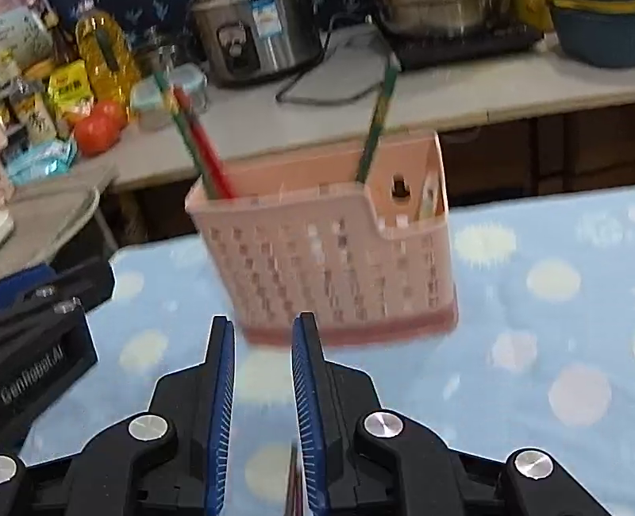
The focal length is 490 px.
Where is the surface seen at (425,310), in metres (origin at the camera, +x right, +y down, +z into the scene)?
(0.085, 0.042, 0.384)

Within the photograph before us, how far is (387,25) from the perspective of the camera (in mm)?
863

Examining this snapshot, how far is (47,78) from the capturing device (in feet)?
3.103

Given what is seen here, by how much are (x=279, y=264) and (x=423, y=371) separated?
138 millimetres

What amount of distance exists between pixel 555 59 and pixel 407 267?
25.01 inches

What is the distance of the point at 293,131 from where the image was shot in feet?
2.368

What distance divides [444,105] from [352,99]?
162mm

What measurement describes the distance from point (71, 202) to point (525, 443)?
0.632 m

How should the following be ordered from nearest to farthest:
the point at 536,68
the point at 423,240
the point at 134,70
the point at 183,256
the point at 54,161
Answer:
the point at 423,240 < the point at 183,256 < the point at 536,68 < the point at 54,161 < the point at 134,70

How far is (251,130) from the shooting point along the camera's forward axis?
2.506 ft

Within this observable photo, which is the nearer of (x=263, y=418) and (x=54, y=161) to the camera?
(x=263, y=418)

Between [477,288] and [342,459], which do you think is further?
[477,288]

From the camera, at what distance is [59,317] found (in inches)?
4.38

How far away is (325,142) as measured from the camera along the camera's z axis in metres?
0.676

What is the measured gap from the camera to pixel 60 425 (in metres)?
0.393

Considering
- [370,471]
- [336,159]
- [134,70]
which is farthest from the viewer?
[134,70]

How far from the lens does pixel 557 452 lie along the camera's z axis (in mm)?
280

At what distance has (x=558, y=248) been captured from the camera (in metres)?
0.431

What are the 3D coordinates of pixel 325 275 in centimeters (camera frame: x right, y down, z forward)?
(0.6, 1.3, 37.2)

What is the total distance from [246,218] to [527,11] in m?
0.846

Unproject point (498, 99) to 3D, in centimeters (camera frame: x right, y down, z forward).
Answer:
(27.0, -22.4, 66.2)

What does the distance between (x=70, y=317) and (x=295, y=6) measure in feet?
3.020
